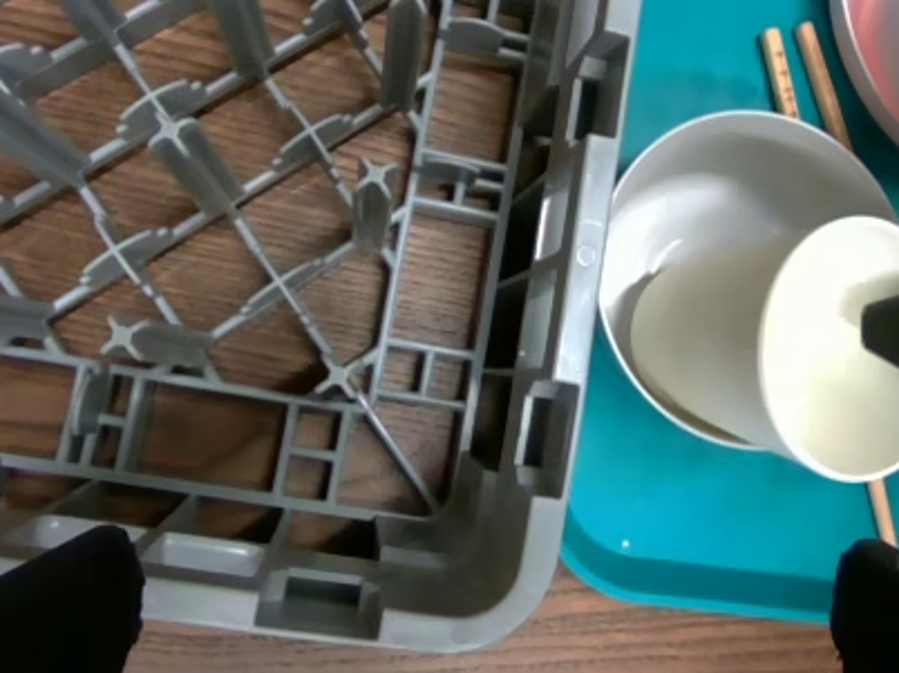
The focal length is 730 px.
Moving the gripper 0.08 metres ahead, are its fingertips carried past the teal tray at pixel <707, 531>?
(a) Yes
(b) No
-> (b)
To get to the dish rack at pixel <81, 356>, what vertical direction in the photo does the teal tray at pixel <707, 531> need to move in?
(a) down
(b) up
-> (b)
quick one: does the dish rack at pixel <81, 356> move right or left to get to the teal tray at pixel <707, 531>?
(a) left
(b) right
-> (b)
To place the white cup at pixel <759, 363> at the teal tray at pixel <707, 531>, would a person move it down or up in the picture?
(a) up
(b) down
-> (b)
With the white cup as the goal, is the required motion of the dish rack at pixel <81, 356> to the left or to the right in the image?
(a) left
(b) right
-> (b)
